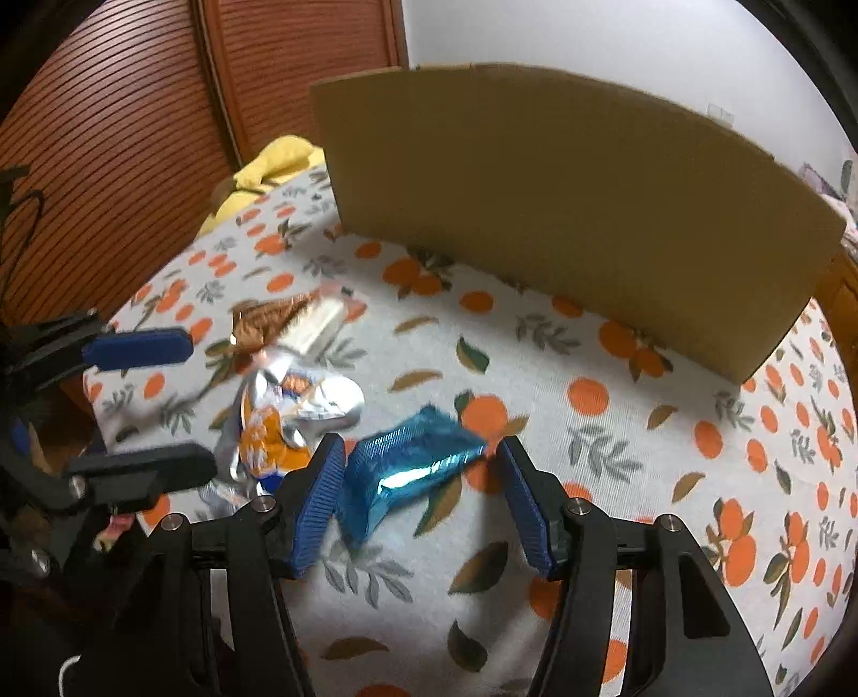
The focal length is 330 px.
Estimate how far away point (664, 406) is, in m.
0.129
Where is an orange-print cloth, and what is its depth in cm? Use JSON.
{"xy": [442, 606], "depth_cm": 9.2}
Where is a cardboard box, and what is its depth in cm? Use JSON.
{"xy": [615, 199], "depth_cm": 11.5}
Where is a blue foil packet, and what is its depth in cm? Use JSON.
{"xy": [394, 465], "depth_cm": 10.9}
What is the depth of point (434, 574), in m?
0.100
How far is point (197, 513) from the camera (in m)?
0.115
